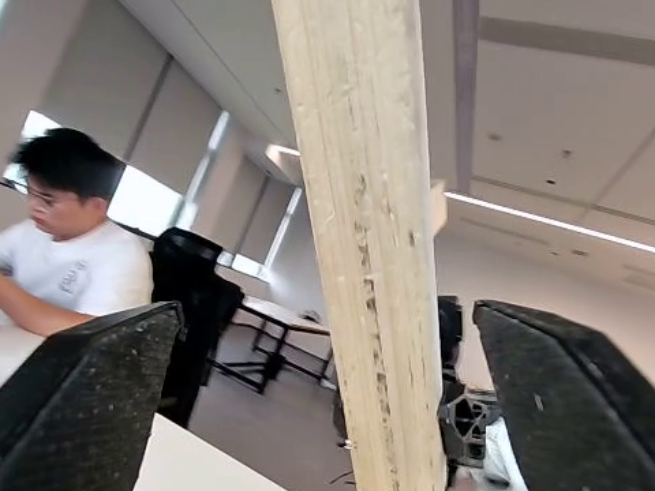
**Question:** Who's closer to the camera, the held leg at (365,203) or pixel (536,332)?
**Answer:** pixel (536,332)

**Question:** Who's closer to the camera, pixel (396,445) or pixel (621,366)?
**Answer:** pixel (621,366)

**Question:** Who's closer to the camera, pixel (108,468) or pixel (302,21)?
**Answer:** pixel (108,468)

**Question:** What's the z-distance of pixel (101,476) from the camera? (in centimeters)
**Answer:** 6.3

